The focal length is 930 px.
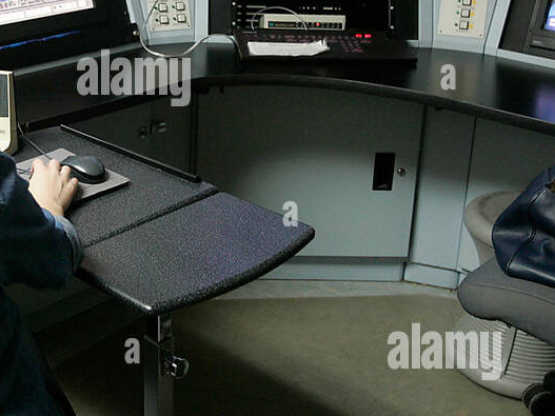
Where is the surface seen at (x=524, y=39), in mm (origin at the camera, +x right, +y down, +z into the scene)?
(725, -504, 2884)

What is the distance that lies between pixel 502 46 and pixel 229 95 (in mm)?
835

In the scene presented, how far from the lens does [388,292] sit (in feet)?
10.6

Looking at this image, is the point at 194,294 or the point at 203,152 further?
the point at 203,152

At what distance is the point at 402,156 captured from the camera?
3041mm

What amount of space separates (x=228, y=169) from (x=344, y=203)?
1.29 ft

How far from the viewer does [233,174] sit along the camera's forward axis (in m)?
3.09

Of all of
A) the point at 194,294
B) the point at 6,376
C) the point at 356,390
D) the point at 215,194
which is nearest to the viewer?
the point at 6,376

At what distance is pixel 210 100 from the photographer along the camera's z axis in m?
2.97

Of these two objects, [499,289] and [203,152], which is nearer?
[499,289]

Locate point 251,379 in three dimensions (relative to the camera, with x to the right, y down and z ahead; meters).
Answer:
(-0.08, 0.48, 2.68)

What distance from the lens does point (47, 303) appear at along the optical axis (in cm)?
266

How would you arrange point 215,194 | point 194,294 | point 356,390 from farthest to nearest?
point 356,390, point 215,194, point 194,294

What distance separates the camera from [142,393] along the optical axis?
2662 millimetres

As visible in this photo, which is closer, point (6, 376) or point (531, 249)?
point (6, 376)

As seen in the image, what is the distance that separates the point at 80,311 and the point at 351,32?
3.91 feet

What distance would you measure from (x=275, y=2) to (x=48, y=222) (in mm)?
1786

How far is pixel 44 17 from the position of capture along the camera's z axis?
2.45 meters

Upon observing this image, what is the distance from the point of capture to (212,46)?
9.30ft

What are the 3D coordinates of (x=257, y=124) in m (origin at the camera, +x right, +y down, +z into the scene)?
(-0.07, -0.27, 3.00)

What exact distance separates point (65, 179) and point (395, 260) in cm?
175

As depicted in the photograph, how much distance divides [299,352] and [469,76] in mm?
932

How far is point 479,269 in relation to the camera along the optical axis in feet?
7.22
